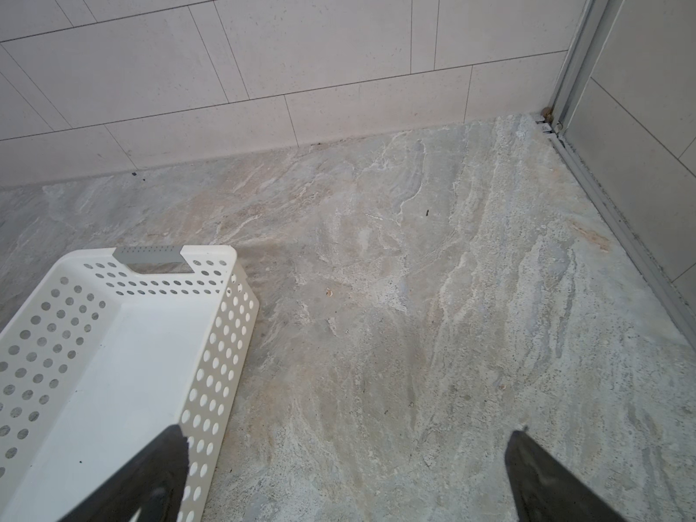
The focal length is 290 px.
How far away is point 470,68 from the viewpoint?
1.534 ft

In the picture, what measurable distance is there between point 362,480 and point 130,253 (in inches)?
12.47

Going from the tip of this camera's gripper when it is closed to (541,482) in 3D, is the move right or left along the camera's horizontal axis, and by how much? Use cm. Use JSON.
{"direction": "right", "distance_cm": 4.9}

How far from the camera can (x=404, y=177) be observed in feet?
1.469

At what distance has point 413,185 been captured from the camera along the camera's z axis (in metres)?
0.434

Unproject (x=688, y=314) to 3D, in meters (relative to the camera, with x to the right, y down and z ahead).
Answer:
(0.382, 0.056, 0.305)

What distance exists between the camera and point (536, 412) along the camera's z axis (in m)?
0.242

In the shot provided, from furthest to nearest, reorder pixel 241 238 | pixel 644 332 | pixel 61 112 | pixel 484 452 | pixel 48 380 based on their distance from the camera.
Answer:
pixel 61 112, pixel 241 238, pixel 48 380, pixel 644 332, pixel 484 452

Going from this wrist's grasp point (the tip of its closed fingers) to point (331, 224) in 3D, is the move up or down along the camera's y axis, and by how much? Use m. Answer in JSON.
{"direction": "up", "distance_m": 0.100}

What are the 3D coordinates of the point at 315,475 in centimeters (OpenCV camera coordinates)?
(-2.7, 17.1, 24.7)

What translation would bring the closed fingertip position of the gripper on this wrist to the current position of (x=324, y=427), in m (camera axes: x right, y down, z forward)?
(-0.027, 0.090, 0.173)

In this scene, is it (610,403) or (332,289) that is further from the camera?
(332,289)

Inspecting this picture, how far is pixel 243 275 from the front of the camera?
0.318 m

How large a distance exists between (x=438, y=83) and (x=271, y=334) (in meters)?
0.450

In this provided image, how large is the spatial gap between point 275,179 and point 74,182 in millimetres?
429

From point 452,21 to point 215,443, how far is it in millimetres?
572

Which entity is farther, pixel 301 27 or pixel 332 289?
pixel 301 27

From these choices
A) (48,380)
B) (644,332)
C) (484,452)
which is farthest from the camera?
(48,380)

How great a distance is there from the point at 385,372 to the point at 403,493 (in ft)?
0.300

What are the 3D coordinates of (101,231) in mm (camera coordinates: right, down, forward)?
(-401, -45, 500)

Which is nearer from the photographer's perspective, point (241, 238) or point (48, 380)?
point (48, 380)

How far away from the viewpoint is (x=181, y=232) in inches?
18.29

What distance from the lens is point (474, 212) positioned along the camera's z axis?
0.383 metres

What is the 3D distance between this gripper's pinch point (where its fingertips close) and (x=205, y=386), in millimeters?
208

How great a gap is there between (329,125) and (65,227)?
0.482 metres

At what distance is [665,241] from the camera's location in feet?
1.111

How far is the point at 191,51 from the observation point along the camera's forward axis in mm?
462
